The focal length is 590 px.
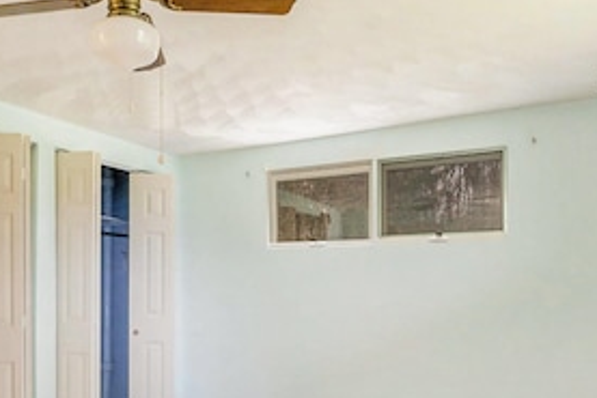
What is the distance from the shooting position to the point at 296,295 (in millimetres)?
4531

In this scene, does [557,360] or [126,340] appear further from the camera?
[126,340]

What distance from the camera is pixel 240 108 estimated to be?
12.4ft

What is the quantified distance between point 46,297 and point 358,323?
2178mm

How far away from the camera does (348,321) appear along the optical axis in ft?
14.2

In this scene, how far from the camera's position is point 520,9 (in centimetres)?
261

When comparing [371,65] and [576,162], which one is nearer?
[371,65]

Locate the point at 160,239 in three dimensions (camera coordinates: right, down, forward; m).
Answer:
(-1.13, 0.34, 4.70)

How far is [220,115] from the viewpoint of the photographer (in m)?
3.91

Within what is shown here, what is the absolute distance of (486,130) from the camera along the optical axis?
13.4 feet

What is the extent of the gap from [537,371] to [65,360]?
2.99 m

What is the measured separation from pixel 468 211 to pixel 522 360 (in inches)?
39.7

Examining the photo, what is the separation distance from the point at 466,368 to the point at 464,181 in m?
1.24

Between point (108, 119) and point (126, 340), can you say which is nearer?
point (108, 119)

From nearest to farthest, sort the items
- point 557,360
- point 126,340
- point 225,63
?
point 225,63 → point 557,360 → point 126,340

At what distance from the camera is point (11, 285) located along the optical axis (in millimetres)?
3319

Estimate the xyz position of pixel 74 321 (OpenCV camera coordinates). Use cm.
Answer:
(-149, 81, 371)

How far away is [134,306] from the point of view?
15.1 ft

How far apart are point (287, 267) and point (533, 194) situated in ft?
5.77

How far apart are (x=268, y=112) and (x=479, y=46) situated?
4.52ft

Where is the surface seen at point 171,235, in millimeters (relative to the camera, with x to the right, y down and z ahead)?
(-1048, 312, 4743)

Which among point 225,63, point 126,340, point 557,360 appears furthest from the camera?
point 126,340

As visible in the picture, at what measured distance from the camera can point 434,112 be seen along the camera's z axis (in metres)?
4.05
